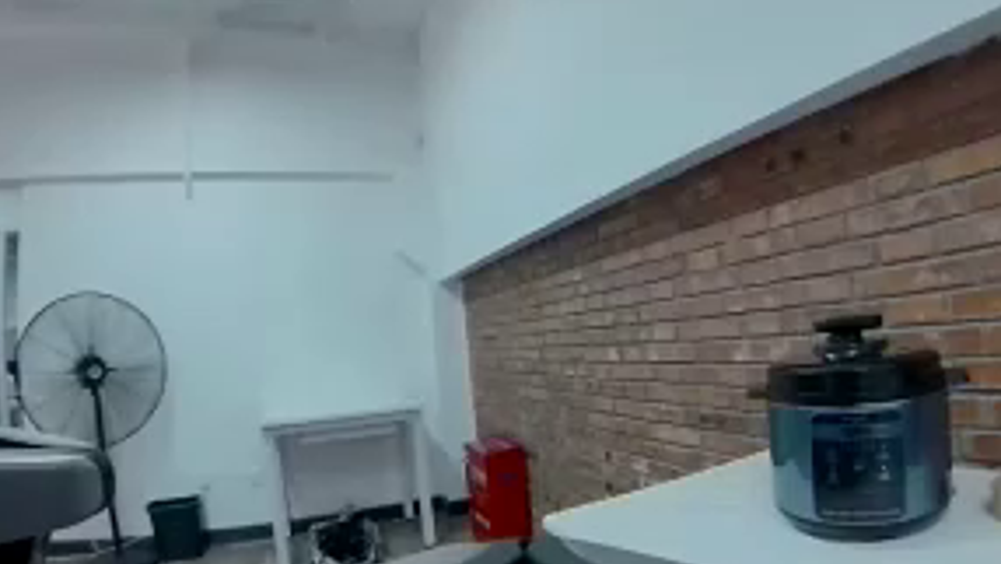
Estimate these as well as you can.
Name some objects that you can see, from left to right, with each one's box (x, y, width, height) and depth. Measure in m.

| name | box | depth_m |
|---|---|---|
| black trash bin | [147, 497, 59, 63] | 2.346 |
| red box | [466, 438, 66, 105] | 2.357 |
| black pressure cooker | [763, 315, 203, 224] | 0.558 |

